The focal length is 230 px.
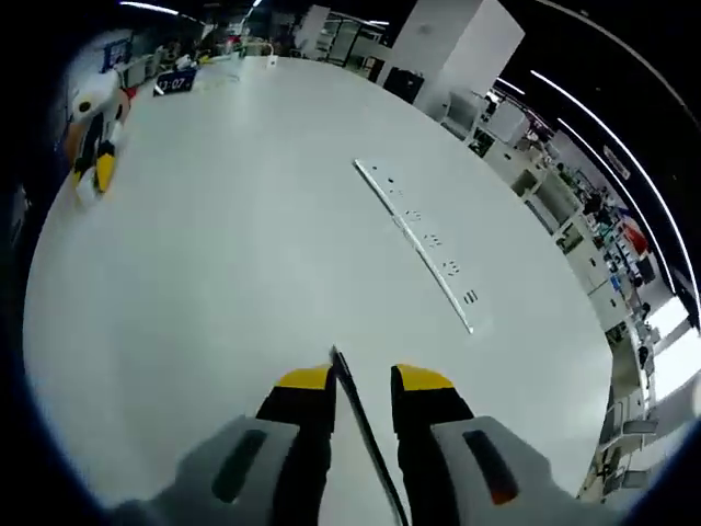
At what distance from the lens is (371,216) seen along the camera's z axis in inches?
10.87

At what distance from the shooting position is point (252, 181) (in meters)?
0.240

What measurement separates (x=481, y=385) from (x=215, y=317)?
9.91 inches

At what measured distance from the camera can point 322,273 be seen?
0.205 metres

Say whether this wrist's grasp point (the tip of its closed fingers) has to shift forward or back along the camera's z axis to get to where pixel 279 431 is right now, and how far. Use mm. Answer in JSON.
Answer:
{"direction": "back", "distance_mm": 71}

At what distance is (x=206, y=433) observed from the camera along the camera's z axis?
9.7 cm

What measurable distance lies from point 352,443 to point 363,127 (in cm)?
55.1

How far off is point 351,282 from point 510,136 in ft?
7.549

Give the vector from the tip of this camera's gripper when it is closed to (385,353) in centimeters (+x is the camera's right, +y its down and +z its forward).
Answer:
(0.7, 1.6, 5.4)

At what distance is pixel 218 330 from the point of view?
14.3cm

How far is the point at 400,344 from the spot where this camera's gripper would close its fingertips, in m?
0.067

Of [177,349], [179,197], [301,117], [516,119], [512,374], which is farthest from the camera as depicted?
[516,119]

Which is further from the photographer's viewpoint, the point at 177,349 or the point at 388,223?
the point at 388,223

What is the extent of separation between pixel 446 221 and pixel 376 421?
286 mm

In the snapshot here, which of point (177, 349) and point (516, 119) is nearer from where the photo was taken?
point (177, 349)

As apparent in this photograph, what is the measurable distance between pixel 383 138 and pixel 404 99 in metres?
2.418

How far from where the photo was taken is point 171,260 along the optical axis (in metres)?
0.153

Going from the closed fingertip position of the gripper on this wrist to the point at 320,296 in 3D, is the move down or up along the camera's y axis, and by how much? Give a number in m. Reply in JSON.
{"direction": "up", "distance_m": 0.030}

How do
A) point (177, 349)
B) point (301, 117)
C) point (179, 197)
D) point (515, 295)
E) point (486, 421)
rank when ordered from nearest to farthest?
point (486, 421), point (177, 349), point (179, 197), point (515, 295), point (301, 117)

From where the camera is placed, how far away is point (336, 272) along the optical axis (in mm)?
211

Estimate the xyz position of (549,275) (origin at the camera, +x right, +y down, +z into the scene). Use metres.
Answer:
(0.423, 0.020, 0.400)

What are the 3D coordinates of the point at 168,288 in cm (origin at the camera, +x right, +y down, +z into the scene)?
(-16.1, 1.8, 14.0)

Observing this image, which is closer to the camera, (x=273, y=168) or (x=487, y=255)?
(x=273, y=168)

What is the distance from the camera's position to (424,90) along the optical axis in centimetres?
209.7

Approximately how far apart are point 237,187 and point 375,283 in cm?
19.0

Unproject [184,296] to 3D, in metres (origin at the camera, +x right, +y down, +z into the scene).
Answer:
(-0.143, 0.024, 0.144)

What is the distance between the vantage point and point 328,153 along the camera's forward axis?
0.332m
